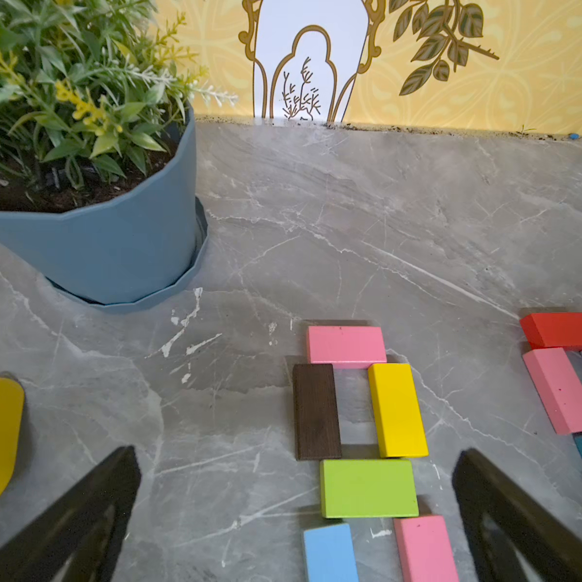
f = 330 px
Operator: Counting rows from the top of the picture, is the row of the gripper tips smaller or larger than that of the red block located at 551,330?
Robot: The row number is larger for the gripper tips.
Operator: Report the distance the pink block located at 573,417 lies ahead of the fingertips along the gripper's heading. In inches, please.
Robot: Roughly 4.6 inches ahead of the tips.
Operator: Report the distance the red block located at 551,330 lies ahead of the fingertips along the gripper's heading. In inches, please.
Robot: Roughly 6.8 inches ahead of the tips.
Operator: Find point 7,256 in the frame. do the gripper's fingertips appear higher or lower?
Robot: In the frame, the gripper's fingertips appear lower than point 7,256.
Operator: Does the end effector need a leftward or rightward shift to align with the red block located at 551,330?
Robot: I'm going with right.
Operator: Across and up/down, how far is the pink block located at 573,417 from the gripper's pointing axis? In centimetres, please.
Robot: Move the gripper 21.8 centimetres right and 11.2 centimetres down.
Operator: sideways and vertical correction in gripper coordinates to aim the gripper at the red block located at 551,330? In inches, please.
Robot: To center the red block located at 551,330 on the tool axis, the gripper moves 8.9 inches right and 3.0 inches down.
